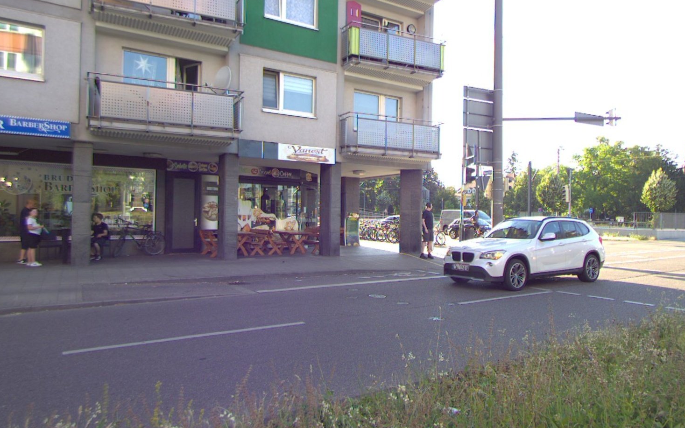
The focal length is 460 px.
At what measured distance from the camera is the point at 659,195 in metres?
51.9

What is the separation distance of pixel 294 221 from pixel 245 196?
2.12 meters

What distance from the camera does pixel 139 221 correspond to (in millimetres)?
15349

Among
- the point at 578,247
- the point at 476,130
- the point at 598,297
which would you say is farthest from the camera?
the point at 476,130

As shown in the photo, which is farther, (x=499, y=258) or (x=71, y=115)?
(x=71, y=115)

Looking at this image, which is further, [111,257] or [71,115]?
[111,257]

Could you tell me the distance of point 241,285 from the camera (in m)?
9.84

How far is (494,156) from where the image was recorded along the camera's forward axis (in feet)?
63.9

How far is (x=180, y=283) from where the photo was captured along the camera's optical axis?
9.91m

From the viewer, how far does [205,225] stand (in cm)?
1633

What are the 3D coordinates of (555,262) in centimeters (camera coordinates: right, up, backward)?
(483, -105, -1029)

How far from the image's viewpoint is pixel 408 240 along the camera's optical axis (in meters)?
17.5

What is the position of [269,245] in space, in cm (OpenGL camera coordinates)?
(-252, -105, -1593)

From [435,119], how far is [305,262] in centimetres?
713

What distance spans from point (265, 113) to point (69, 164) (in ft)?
17.7

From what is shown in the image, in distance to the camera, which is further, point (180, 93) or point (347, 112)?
point (347, 112)

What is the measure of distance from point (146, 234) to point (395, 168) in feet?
31.4

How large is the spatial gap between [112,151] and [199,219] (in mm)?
3358

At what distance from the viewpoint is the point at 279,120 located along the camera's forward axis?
1446 cm

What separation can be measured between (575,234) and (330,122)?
8.23 m

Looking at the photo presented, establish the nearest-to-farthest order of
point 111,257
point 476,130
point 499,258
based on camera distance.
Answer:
point 499,258
point 111,257
point 476,130

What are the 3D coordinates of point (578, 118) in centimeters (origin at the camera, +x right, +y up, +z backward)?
(1156, 449, -2211)

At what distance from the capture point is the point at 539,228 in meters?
10.5
